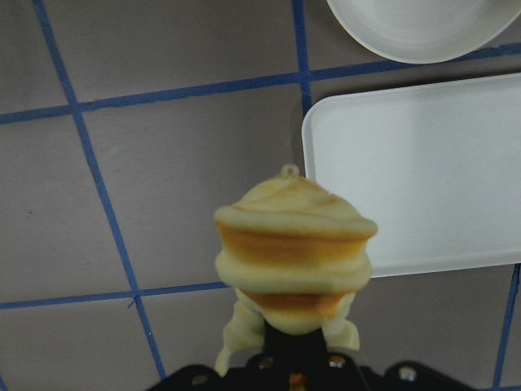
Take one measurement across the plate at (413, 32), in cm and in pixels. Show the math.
Physical size: about 13.4 cm
Edges: (348, 31), (501, 31)
Apparent size = 501 - 348 = 153 px
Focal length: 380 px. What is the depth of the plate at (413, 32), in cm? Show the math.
Depth = focal length * physical size / apparent size = 380 * 13.4 / 153 = 33.3 cm
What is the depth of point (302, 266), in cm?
11.9
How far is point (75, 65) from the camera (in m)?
0.372
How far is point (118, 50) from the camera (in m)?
0.366
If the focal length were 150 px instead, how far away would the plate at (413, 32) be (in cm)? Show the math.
Depth = focal length * physical size / apparent size = 150 * 13.4 / 153 = 13.1 cm
